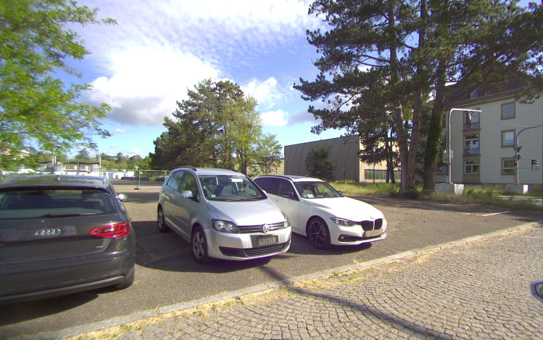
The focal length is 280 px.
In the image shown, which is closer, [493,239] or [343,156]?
[493,239]

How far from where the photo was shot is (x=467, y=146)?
40153 mm

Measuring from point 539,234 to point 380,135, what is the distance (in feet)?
115

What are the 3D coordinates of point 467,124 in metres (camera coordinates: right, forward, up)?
(29.75, 42.61, 6.98)

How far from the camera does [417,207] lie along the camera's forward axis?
12508mm

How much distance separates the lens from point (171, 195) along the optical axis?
237 inches

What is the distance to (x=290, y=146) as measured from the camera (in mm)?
76948

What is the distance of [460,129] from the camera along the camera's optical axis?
4089 cm

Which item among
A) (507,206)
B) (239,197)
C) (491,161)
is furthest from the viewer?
(491,161)

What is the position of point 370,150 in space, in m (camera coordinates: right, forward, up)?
(15.09, 43.59, 3.26)

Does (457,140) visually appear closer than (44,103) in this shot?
No

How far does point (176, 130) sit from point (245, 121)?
42.6 feet

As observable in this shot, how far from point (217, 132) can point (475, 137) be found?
39921 millimetres

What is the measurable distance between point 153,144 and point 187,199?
76833mm

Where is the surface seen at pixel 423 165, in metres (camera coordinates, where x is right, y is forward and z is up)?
(9.88, 18.40, 0.43)

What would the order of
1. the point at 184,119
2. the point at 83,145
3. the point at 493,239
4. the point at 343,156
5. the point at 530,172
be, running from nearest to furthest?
the point at 493,239 → the point at 83,145 → the point at 530,172 → the point at 184,119 → the point at 343,156

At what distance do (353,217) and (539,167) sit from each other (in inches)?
1628

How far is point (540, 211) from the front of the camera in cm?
1185

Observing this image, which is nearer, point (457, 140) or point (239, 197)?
point (239, 197)

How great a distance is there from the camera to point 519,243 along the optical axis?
6.56 meters

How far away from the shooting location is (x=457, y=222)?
362 inches

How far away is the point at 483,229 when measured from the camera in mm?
8353

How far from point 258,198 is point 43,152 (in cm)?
887
